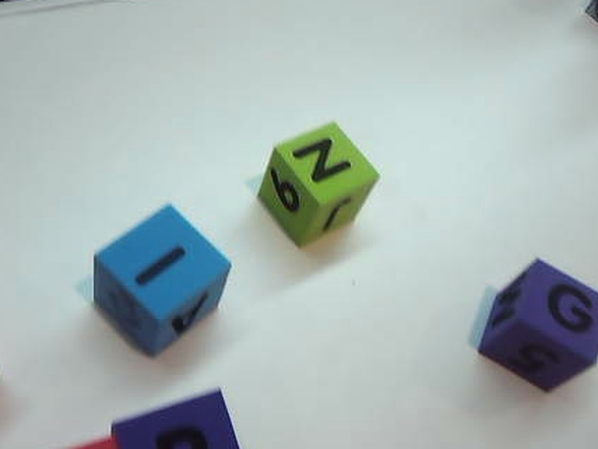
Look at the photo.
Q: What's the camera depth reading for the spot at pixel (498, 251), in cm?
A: 45.6
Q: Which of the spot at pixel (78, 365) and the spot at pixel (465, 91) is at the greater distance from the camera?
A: spot at pixel (465, 91)
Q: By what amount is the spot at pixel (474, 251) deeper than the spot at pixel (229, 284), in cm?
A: 6.4
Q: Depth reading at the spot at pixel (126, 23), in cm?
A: 48.5
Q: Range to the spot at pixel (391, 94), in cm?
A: 51.9
